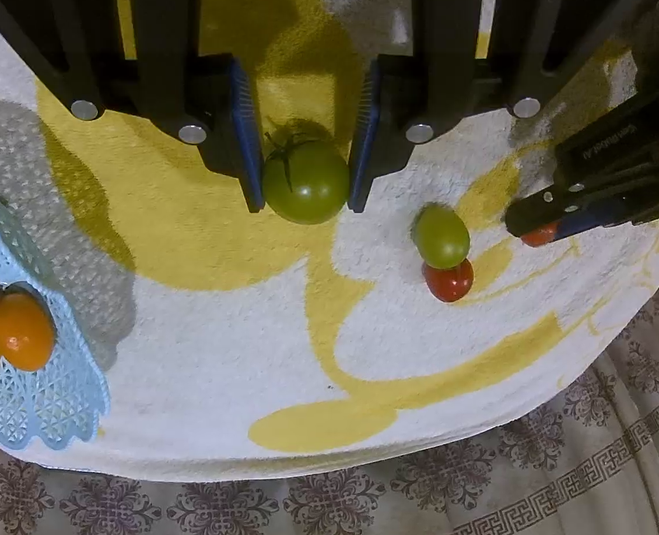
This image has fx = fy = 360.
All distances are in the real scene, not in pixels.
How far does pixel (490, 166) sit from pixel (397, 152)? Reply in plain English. distance from pixel (397, 152) to pixel (490, 166) is roughly 10.5 cm
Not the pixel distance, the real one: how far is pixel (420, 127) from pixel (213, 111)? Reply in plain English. The direct distance between pixel (420, 127) and pixel (213, 111) works out to 4.8 cm.
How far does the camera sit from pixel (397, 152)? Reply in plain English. Pixel (397, 152) appears at a camera distance of 9.1 cm.
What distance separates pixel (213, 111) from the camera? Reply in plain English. The estimated depth of pixel (213, 111) from the camera is 7.3 cm.
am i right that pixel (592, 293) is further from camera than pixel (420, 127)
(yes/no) yes
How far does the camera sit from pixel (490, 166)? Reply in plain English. The distance between the lens and pixel (490, 166) is 16.9 cm.
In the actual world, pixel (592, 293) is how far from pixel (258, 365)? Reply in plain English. A straight line from pixel (592, 293) to pixel (258, 365) would be 30.7 cm long.
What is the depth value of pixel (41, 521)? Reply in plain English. The camera sees pixel (41, 521) at a depth of 26.3 cm.
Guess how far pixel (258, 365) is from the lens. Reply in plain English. Pixel (258, 365) appears at a camera distance of 22.9 cm.
